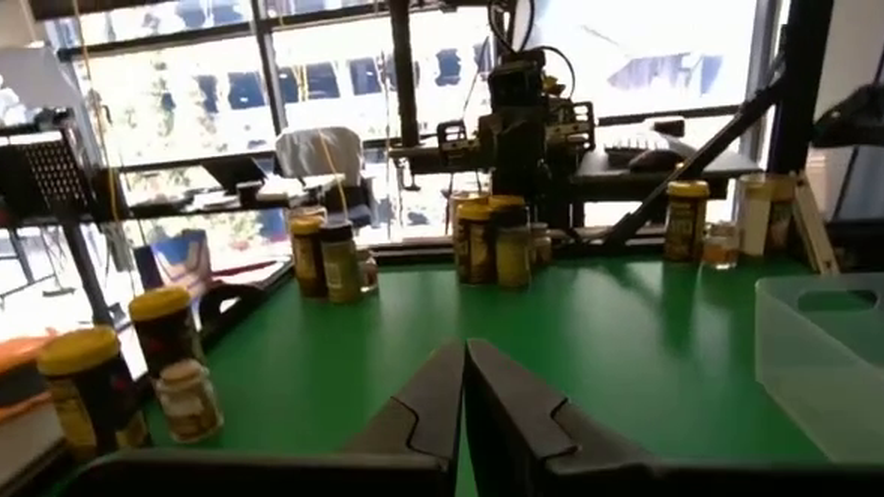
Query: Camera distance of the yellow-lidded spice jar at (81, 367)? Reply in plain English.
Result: In this image, the depth of the yellow-lidded spice jar at (81, 367) is roughly 326 mm.
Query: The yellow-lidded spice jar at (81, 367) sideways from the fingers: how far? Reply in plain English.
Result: Measured left/right from the fingertips, the yellow-lidded spice jar at (81, 367) sits 239 mm to the left.
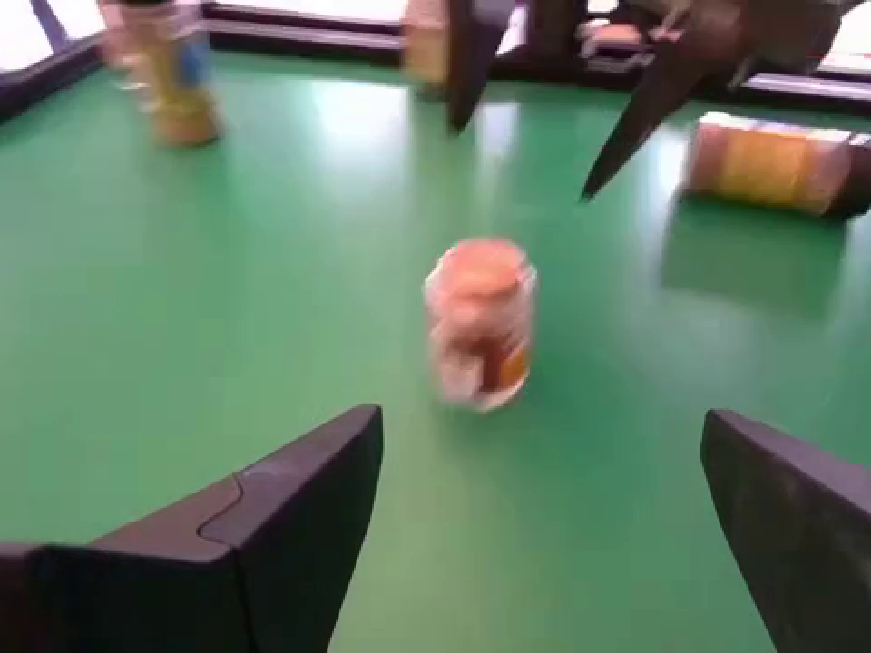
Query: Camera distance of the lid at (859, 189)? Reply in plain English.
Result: In this image, the depth of the lid at (859, 189) is roughly 325 mm.
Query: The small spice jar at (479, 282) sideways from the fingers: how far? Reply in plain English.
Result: Measured left/right from the fingertips, the small spice jar at (479, 282) sits 15 mm to the left.
